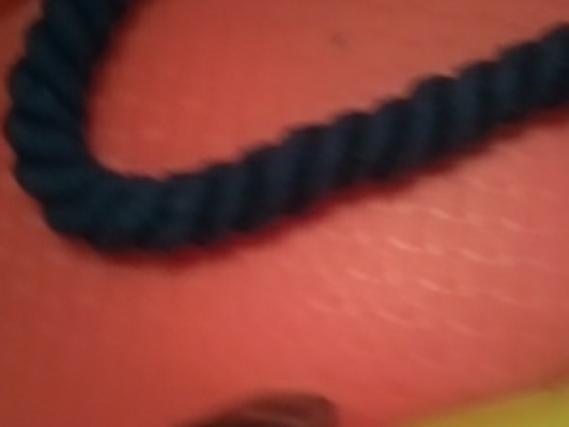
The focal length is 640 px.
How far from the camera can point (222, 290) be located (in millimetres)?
147

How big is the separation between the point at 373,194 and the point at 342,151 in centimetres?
1.4

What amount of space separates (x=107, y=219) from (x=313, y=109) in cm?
5.3

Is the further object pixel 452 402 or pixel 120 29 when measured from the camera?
pixel 120 29

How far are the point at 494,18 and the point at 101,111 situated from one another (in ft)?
0.315

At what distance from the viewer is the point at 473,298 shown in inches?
5.42

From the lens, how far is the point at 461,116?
0.445 feet

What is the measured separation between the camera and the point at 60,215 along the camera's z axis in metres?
0.149

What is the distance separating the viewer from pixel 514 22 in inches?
5.99

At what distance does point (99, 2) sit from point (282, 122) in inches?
2.01

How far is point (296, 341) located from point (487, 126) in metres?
0.063

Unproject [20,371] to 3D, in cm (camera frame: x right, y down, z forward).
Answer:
(-6.1, 3.6, 14.9)

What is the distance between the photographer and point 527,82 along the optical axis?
0.447ft

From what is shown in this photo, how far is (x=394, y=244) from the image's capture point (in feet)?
0.470

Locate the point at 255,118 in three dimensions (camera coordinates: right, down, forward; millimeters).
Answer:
(-7, -22, 155)

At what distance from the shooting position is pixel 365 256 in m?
0.144

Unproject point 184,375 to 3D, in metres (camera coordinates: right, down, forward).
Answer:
(-0.023, 0.036, 0.143)

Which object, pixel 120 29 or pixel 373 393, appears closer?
pixel 373 393

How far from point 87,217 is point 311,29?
6.7 cm

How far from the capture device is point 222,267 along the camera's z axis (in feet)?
0.485
